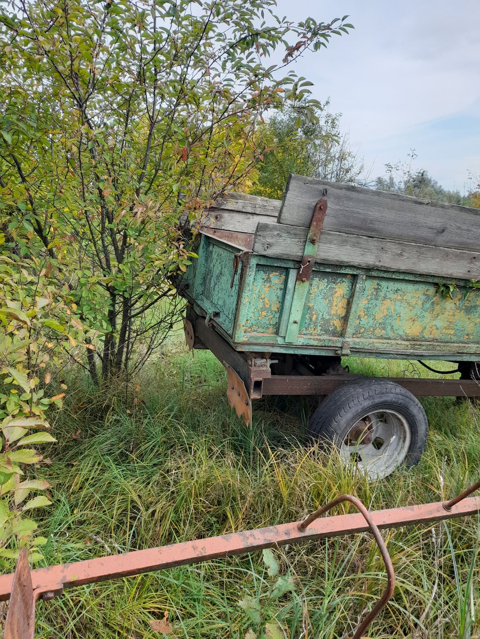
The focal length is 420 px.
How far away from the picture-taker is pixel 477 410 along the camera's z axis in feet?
12.1

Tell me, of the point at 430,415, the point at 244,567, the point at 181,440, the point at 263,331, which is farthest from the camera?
the point at 430,415

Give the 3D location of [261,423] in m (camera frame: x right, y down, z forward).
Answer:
(0.17, 0.84, 3.39)

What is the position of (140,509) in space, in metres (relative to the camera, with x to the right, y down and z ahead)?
(-0.59, 1.13, 2.49)

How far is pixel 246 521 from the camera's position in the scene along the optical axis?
2.39 meters

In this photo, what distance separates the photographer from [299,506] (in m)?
2.39

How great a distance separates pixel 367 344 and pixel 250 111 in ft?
5.94

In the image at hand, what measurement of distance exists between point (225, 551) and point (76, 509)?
151cm

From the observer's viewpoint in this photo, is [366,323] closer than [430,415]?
Yes

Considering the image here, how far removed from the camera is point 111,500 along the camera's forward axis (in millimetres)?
2500

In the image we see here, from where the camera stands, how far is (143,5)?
253cm

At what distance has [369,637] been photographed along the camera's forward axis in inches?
57.9

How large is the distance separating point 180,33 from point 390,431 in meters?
3.08

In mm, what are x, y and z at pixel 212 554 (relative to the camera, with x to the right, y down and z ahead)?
(-79, 685, 1226)

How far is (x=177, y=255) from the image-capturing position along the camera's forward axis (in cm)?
321

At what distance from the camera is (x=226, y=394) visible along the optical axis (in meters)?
3.69

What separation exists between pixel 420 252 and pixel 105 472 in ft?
8.17

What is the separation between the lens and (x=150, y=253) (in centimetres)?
291

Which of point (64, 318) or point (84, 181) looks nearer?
point (64, 318)

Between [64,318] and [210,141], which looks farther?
[210,141]

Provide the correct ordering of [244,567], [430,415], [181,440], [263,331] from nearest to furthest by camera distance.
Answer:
[244,567] < [263,331] < [181,440] < [430,415]

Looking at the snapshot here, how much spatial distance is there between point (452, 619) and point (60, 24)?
3636 millimetres

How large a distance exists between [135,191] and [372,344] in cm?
199
